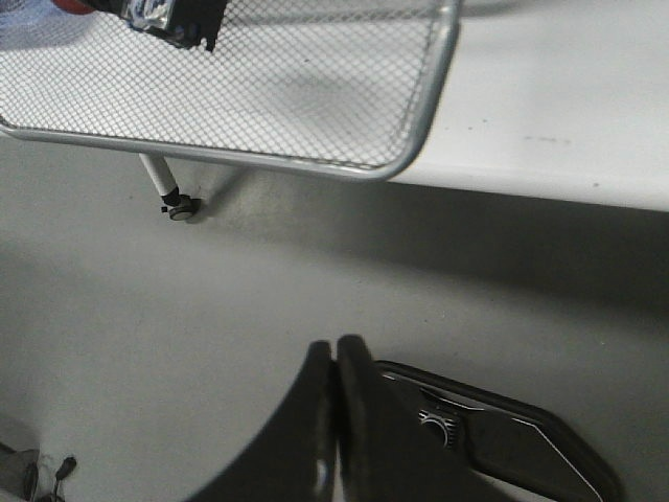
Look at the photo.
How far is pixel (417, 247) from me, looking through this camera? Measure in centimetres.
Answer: Estimated at 103.4 centimetres.
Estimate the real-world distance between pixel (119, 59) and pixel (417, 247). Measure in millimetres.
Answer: Looks like 741 millimetres.
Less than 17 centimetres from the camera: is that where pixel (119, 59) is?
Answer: Nope.
